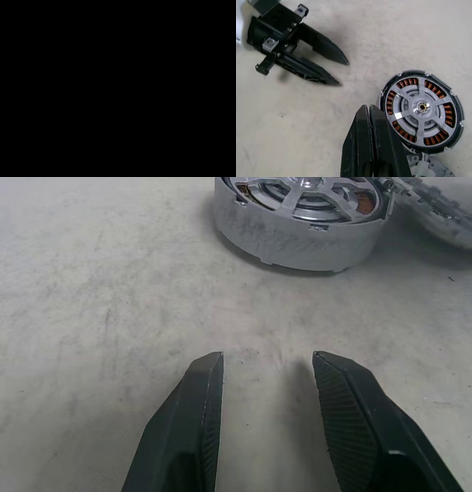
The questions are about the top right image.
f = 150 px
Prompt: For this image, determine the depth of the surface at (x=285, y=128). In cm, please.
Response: 16.0 cm

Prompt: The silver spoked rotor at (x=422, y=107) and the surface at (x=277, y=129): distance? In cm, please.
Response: 15.7 cm

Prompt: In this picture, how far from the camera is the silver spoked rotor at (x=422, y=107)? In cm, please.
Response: 14.9 cm

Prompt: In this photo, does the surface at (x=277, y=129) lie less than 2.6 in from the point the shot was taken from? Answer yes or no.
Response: no

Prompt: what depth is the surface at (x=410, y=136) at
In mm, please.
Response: 140 mm

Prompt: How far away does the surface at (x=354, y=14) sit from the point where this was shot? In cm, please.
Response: 23.7 cm

